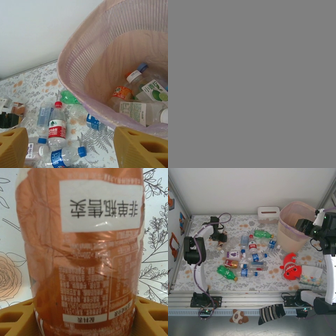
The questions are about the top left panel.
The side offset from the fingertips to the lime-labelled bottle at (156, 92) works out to 21.8 cm right.
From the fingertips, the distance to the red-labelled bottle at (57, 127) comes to 41.6 cm.
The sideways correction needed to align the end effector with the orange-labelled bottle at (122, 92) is 16.1 cm right.
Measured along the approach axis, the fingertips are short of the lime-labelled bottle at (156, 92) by 23.3 cm.
